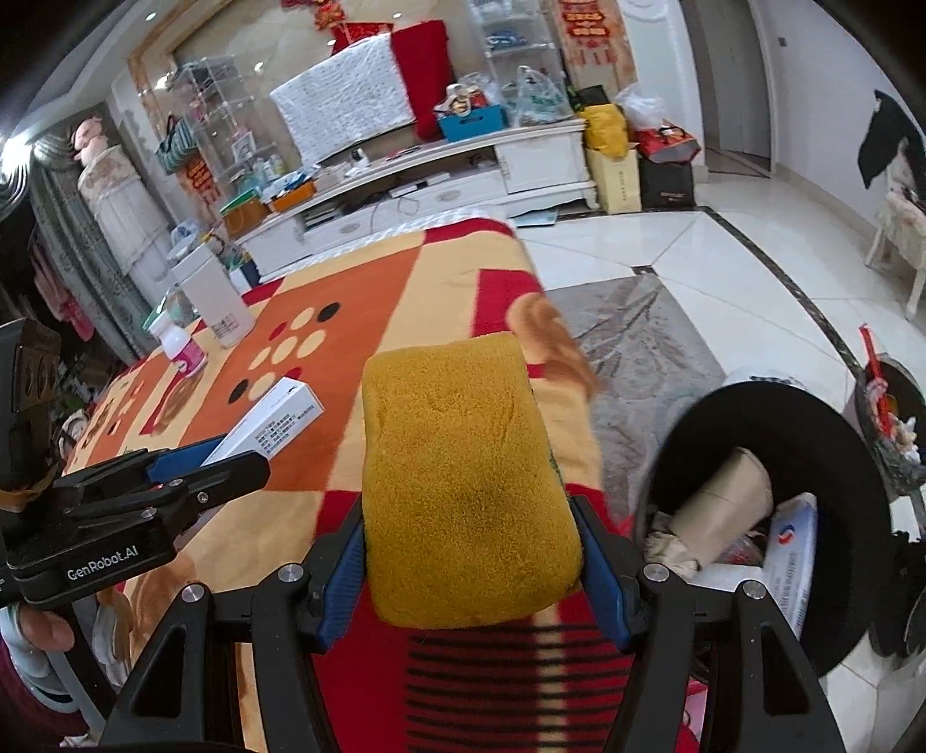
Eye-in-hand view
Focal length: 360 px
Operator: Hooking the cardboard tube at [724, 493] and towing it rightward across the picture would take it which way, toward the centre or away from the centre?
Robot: away from the centre
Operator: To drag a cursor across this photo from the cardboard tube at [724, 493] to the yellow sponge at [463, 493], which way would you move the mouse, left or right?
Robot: left
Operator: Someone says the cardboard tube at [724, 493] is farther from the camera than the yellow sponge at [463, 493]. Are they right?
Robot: yes
